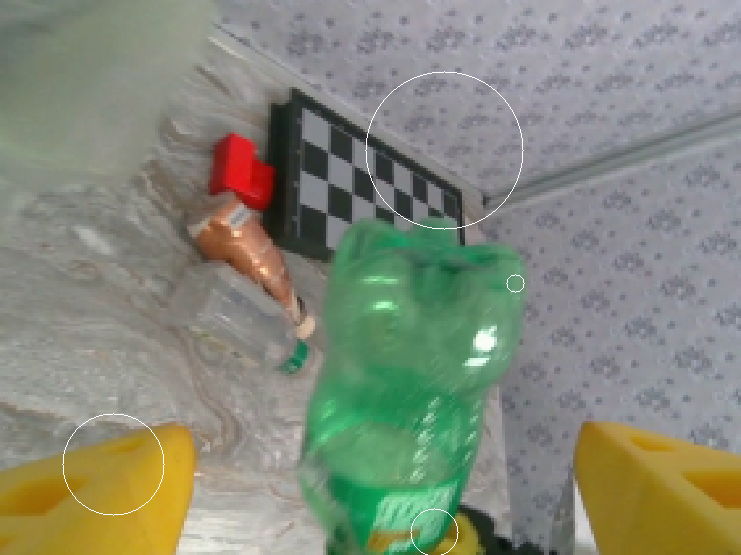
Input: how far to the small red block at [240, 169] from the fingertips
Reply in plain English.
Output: It's 412 mm.
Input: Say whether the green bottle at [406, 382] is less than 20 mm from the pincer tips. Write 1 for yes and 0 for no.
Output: 0
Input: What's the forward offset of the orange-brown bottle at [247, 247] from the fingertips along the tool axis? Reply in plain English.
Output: 309 mm from the fingertips.
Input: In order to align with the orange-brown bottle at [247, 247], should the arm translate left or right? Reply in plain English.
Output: From what I can see, left.
